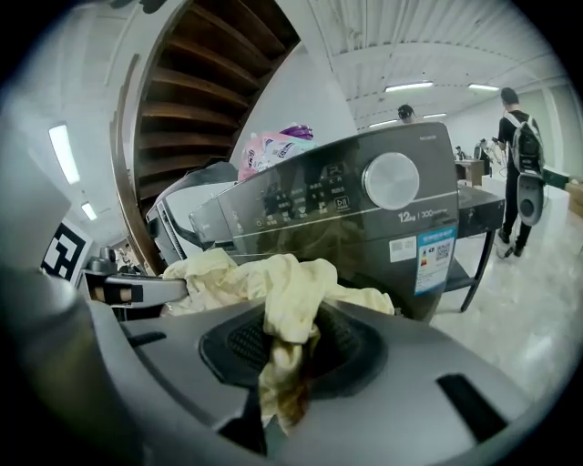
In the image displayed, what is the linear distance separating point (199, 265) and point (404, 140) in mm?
283

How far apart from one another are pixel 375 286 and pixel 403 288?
0.153 feet

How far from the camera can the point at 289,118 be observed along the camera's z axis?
1283 millimetres

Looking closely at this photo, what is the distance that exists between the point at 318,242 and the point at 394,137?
0.562 ft

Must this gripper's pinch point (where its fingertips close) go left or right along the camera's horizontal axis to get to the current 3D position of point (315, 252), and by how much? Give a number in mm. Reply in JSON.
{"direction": "right", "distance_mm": 36}

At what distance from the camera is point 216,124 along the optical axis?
44.91 inches

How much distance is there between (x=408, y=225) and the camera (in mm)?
149

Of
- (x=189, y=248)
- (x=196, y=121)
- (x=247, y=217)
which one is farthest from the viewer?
(x=196, y=121)

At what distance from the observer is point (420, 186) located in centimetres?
12.9

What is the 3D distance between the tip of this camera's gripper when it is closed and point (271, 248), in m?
0.137

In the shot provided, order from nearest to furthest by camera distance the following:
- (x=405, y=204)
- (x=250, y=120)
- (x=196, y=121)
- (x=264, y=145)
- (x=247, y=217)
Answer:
(x=405, y=204) < (x=247, y=217) < (x=264, y=145) < (x=196, y=121) < (x=250, y=120)

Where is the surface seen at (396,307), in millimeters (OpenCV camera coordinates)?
(177, 137, 194)

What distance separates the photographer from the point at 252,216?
0.744ft

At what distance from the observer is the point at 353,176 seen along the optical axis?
153 mm

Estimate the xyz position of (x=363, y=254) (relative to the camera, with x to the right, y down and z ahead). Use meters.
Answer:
(0.094, 0.034, 0.184)

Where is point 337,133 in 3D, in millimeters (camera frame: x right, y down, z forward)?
(431, -1038, 1256)

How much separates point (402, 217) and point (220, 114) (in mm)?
1897

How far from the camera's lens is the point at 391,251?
0.552 feet

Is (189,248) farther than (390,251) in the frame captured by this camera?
Yes

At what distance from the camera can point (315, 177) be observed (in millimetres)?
169

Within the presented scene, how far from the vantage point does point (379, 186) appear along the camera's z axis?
134 mm

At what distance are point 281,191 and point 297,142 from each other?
10.04 inches

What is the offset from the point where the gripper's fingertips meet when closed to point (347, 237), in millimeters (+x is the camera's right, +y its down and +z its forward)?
(77, -44, 76)

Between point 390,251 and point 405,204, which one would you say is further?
point 390,251

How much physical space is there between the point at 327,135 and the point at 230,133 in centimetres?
122.9

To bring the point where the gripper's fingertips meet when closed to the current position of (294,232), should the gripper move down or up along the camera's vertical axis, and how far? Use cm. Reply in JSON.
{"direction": "up", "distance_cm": 5.0}

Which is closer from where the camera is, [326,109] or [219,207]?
[219,207]
